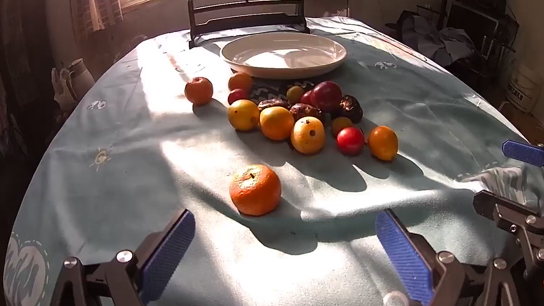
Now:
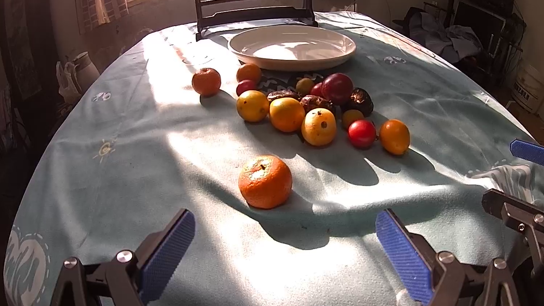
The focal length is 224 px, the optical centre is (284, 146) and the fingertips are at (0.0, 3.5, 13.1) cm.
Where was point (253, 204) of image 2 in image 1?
[244, 211]
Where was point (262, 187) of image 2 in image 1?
[251, 195]
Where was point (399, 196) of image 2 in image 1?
[386, 201]
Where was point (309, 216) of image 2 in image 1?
[298, 222]
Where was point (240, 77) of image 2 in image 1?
[232, 86]
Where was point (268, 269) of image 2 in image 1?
[258, 273]
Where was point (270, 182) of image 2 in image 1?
[260, 191]
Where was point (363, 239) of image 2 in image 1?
[350, 244]
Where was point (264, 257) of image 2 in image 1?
[255, 262]
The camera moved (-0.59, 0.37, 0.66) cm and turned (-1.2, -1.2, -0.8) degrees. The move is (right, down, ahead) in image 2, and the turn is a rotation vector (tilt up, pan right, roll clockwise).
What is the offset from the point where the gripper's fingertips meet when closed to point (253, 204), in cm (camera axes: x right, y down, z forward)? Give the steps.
Match in image 1: (244, 211)
Lens distortion: small
Without the rotation = (244, 211) rotated by (1.2, 1.2, 0.8) degrees = (248, 205)
Disparity in x = 248 - 253 = -5 px, too small to triangulate
Estimated depth ≈ 17.3 cm
Right of the camera ≈ -2.5 cm
Down from the camera ≈ 4.6 cm
From the fingertips = (right, down, depth) - fingertips = (-2.5, 4.6, 17.3) - (0.0, 3.5, 13.1) = (-2.5, 1.1, 4.2) cm
Would closing now pinch that exact spot? no
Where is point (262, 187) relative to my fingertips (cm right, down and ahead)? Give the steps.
Match in image 1: (251, 195)
Lens distortion: small
Without the rotation = (251, 195) rotated by (1.2, 1.2, 0.8) degrees = (255, 190)
Disparity in x = 255 - 262 = -7 px, too small to triangulate
Estimated depth ≈ 16.6 cm
Right of the camera = (x - centre x) × depth / focal length = (262 - 284) × 16.6 / 224 = -1.6 cm
Down from the camera = (y - centre y) × depth / focal length = (187 - 146) × 16.6 / 224 = 3.0 cm
From the fingertips = (right, down, depth) - fingertips = (-1.6, 3.0, 16.6) - (0.0, 3.5, 13.1) = (-1.6, -0.5, 3.5) cm
Would closing now pinch that exact spot? no
